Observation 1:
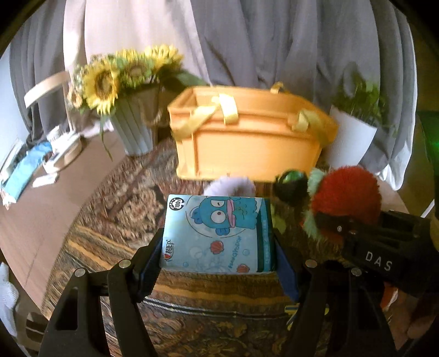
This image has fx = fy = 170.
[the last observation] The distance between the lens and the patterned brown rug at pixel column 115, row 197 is 28.7 centimeters.
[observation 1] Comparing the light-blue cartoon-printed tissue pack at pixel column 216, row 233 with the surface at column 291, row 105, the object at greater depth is the surface at column 291, row 105.
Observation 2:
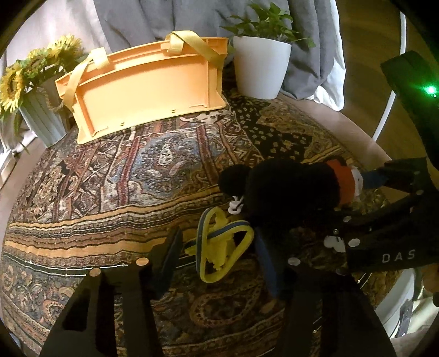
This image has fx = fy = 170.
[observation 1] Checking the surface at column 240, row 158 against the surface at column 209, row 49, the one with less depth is the surface at column 240, row 158.
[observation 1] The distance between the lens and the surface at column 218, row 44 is 33.5 centimeters.
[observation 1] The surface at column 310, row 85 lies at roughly 35.3 centimeters from the camera.
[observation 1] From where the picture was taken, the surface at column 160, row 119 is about 36.8 centimeters away.
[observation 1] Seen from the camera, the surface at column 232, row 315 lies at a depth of 15.7 centimeters.
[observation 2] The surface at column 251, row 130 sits 25.1 centimeters from the camera.
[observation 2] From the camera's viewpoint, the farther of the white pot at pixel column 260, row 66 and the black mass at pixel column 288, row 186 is the white pot.
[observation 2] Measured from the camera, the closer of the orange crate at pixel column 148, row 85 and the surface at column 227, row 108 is the orange crate at pixel column 148, row 85.
